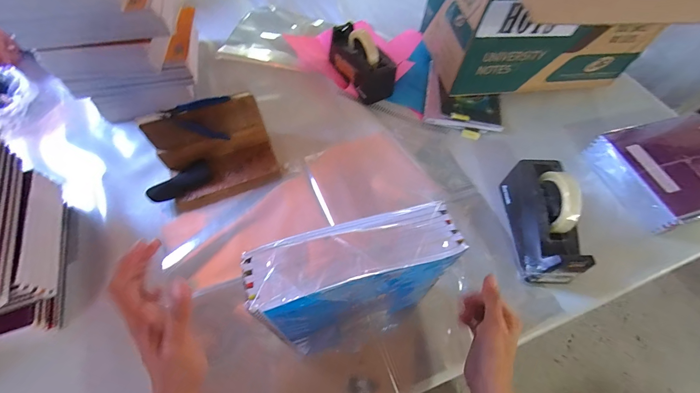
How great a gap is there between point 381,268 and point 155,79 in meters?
0.631

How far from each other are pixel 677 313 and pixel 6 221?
2.089 m

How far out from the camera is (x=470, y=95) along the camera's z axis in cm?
71.3

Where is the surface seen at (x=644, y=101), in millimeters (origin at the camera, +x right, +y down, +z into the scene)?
(677, -220, 694)

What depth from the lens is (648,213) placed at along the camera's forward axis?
543 mm

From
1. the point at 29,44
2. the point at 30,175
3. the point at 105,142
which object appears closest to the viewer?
the point at 30,175

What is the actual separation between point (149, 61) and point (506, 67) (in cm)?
73.5

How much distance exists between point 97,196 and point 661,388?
176.7cm

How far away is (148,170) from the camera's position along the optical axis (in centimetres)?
61.9

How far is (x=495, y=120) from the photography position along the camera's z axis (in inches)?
27.10

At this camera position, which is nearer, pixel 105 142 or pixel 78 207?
pixel 78 207

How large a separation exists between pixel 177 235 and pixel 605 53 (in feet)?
3.135

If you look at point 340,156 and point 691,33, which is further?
point 691,33

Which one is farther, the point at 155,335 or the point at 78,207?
the point at 78,207

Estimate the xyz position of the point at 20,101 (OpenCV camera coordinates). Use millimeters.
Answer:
(-700, -202, 639)

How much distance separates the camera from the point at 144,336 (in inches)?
9.84

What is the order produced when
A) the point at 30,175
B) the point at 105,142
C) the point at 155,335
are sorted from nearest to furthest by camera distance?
the point at 155,335
the point at 30,175
the point at 105,142

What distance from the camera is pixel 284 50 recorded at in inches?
32.12

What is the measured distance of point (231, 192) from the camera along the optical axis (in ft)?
1.944

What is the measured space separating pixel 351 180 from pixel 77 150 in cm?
58.3

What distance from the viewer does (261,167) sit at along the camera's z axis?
2.006 feet

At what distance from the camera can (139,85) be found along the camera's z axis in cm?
62.8

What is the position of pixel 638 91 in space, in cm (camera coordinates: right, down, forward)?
(67.2, -24.6, 70.2)
